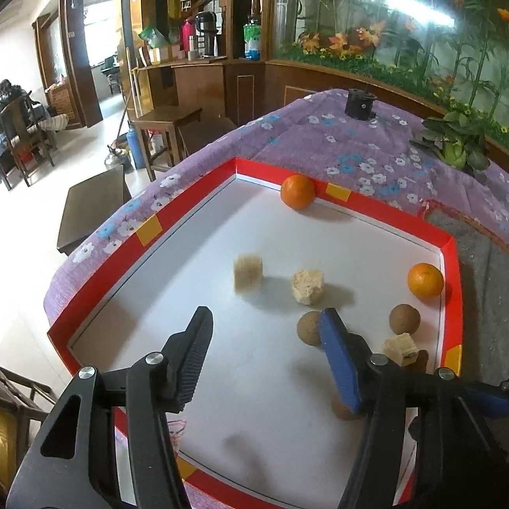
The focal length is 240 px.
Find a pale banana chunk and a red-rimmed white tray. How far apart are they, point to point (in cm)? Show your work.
Pale banana chunk: pixel (248, 272), depth ~ 16.6 cm
Red-rimmed white tray: pixel (143, 235), depth ~ 18.5 cm
Difference across the image ~ 9.5 cm
Depth difference = 18.5 - 16.6 = 1.9 cm
Straight-line distance = sqrt(difference across the image**2 + depth difference**2) = sqrt(9.5**2 + 1.9**2) = 9.7 cm
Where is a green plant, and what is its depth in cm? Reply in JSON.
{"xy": [456, 145], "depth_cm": 32.1}
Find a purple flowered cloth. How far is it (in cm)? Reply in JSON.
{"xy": [366, 137], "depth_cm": 38.4}
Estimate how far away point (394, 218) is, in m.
0.219
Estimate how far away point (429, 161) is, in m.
0.360
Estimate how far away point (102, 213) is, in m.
0.619
